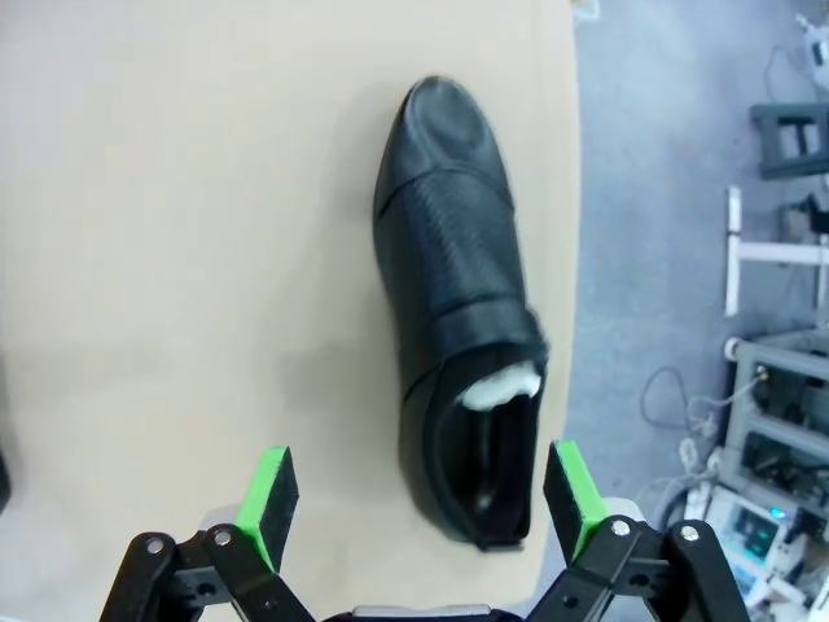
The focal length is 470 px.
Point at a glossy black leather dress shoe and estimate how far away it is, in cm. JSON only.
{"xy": [473, 346], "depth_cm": 20.9}
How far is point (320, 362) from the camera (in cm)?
28.4
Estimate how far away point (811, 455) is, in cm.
137.1
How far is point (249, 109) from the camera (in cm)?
24.8
